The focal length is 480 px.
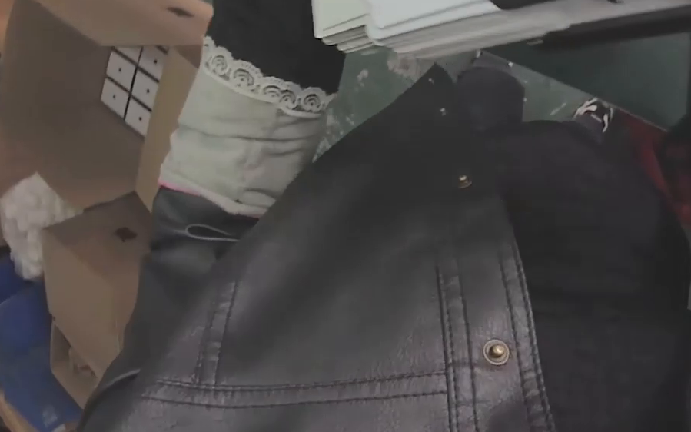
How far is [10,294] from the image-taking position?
6.211ft

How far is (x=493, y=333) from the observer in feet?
0.559

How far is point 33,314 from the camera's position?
185.8 centimetres

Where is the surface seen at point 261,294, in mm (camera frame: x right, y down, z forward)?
(-36, 34, 199)

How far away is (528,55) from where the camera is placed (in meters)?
0.495

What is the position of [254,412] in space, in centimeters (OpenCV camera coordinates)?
(-3.4, 7.1, 16.0)

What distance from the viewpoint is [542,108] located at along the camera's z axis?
105.8 centimetres

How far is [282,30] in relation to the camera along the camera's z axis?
10.01 inches

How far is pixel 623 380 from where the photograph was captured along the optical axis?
15.2 centimetres

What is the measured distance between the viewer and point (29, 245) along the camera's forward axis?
1.704 meters

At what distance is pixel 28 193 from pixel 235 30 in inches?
73.66

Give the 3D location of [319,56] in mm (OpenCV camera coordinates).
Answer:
(-17, -96, 277)

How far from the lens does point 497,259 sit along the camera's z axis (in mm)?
190
